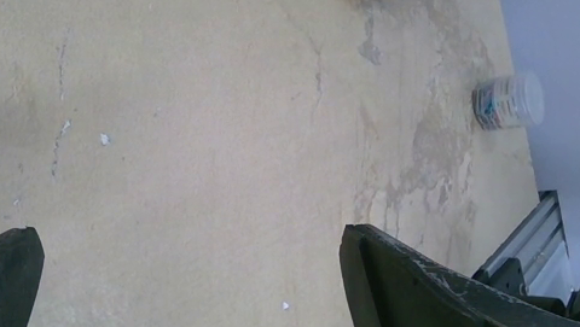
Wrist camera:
Point x=493, y=206 is how far from the camera, in m? A rough figure will do. Just the number. 0.63
What's the straight distance from point x=120, y=13 over to point x=425, y=301, in m? A rough figure will do. Just the number. 0.22
what is distance of point x=545, y=42 to the camera
[m] A rough figure will do. Just the number. 0.72
Given point x=343, y=210 and point x=425, y=301, return the one farther from the camera. point x=343, y=210
How far from the camera would you say point x=249, y=46 is, in m? A rough figure will do. Just the number. 0.34
